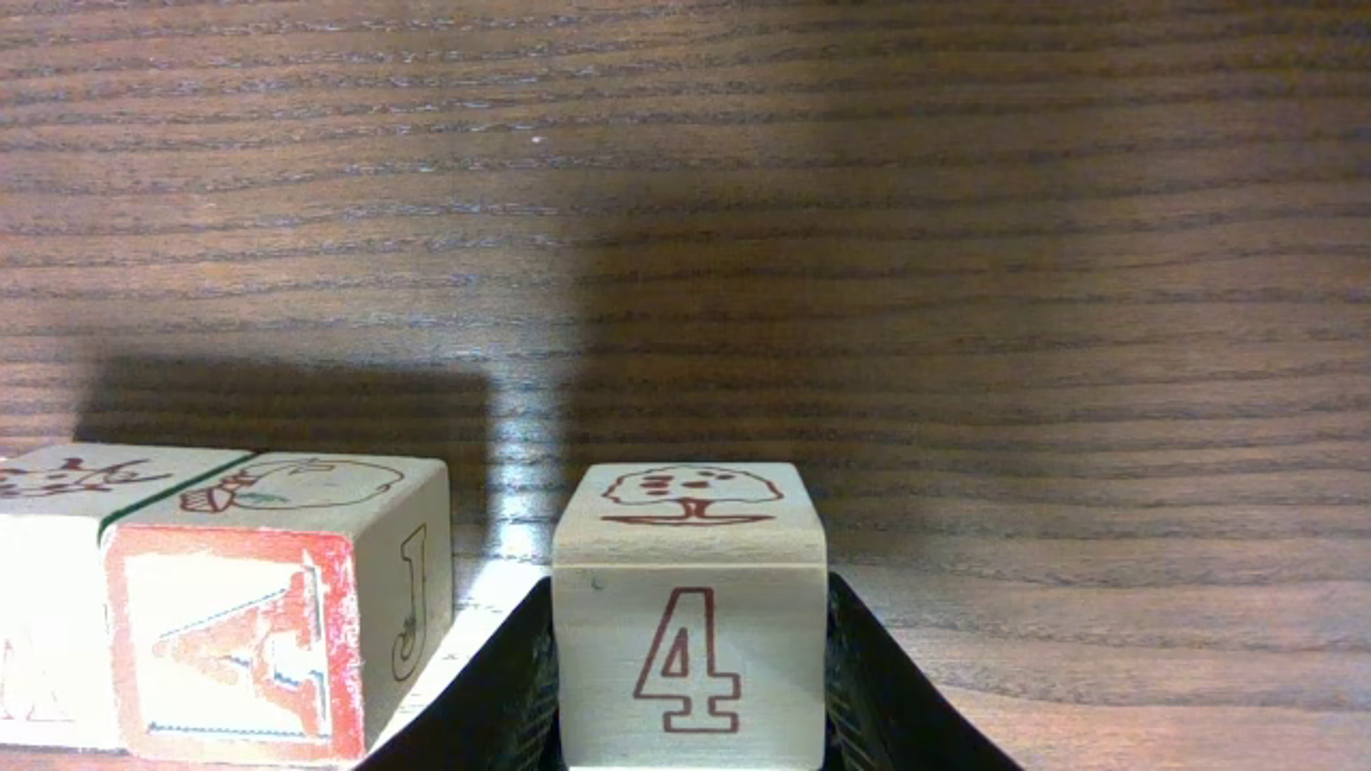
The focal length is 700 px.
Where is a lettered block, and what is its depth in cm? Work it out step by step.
Location: (688, 545)
Edge pixels: (553, 615), (825, 615)
Apparent size = 825 - 553 = 272 px
Actual size ≈ 3.1 cm
Distance = focal length × actual size / apparent size = 700 × 3.1 / 272 = 8.0 cm
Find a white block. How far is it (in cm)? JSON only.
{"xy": [73, 485], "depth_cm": 8.8}
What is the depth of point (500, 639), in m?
0.075
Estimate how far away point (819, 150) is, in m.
0.097
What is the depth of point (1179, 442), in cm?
10.2
